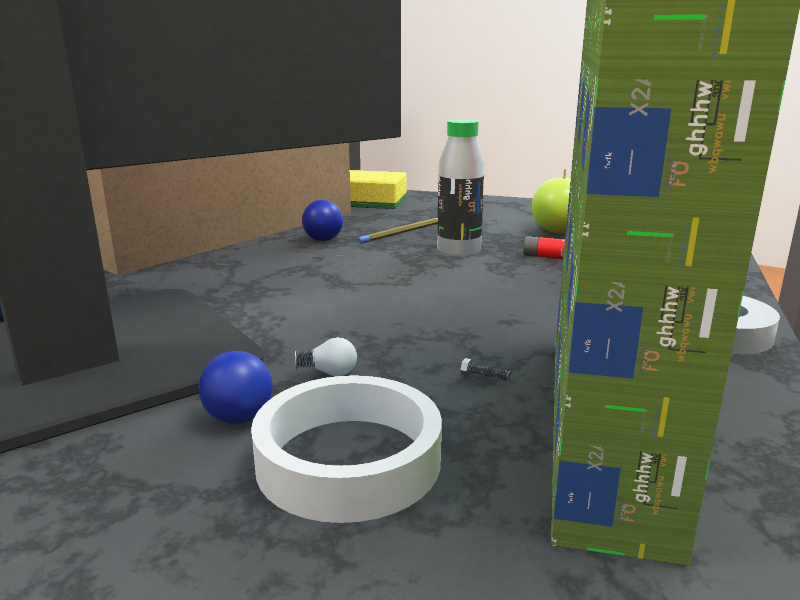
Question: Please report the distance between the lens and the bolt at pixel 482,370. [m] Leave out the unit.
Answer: 0.42

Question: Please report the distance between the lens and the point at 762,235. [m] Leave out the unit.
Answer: 2.73

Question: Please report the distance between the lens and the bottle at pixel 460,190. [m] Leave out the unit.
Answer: 0.64

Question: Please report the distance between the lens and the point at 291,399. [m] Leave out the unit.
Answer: 0.35

